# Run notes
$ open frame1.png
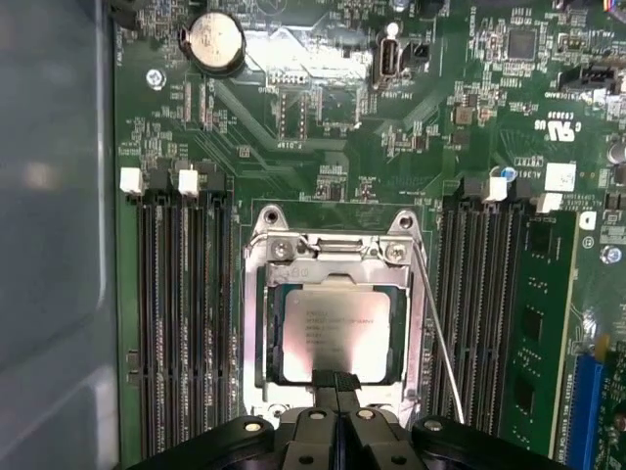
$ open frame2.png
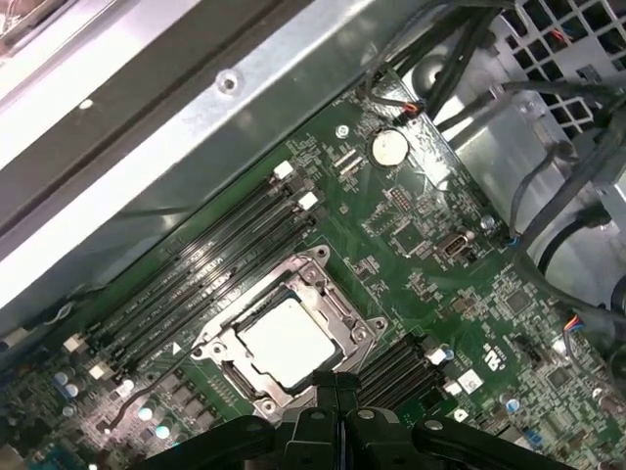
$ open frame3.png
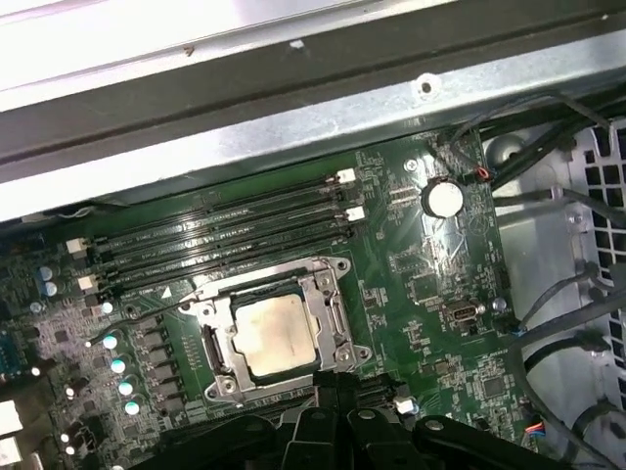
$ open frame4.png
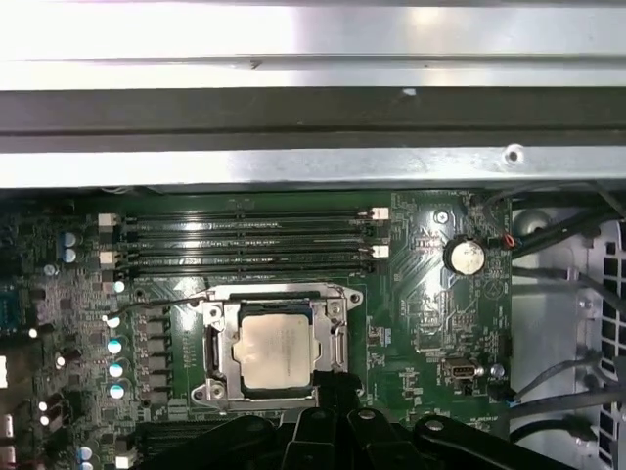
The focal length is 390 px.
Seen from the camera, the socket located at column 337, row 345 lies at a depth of 229 millimetres.
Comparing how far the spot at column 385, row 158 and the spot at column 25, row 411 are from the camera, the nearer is the spot at column 385, row 158.
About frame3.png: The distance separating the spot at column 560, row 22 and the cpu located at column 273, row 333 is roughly 192 millimetres.
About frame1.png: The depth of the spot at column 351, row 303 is 159 millimetres.
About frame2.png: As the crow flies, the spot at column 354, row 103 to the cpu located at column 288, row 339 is 141 millimetres.
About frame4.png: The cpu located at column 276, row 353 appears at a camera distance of 226 millimetres.
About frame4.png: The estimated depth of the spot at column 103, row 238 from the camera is 217 millimetres.
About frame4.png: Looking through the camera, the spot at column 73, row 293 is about 227 millimetres away.
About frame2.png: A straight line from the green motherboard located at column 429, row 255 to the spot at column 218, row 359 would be 141 millimetres long.
